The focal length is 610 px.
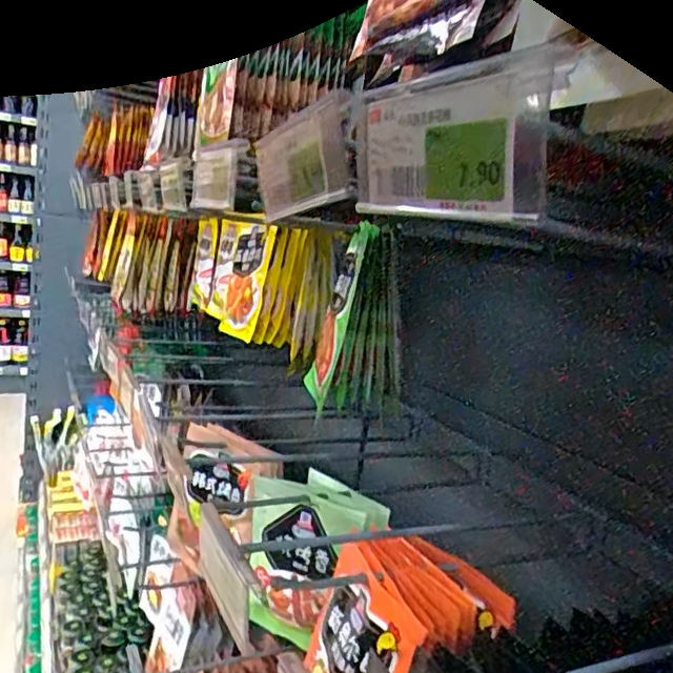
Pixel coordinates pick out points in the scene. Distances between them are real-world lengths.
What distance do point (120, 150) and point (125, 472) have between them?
2.228 ft

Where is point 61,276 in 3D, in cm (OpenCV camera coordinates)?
(-72.7, -16.0, 162.5)

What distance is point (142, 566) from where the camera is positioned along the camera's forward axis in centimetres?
99.0

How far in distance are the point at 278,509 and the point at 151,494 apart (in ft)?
1.84

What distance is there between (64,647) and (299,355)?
2.479 ft

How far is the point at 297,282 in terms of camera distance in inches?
28.70

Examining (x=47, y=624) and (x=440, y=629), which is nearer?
(x=440, y=629)

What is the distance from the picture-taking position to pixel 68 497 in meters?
1.47

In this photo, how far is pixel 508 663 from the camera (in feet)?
1.20

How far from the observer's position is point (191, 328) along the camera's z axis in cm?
107.3

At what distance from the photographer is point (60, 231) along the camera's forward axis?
159.8cm

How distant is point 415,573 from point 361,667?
72mm

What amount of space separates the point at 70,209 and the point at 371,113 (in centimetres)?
153.0

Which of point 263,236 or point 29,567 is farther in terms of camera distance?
point 29,567

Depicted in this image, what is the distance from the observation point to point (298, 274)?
72.7cm

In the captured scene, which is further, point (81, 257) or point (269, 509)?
point (81, 257)

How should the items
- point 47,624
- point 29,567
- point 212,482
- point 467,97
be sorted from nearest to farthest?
point 467,97
point 212,482
point 47,624
point 29,567

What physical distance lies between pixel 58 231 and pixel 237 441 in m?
1.19

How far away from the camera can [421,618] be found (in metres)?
0.40

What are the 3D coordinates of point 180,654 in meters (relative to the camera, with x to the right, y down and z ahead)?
(-0.201, 0.410, 0.793)

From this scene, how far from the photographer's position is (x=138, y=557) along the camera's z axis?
1.03m

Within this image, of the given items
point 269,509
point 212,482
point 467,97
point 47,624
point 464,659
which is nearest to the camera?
point 467,97

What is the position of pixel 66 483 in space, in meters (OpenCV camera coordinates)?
(-0.665, 0.362, 1.516)
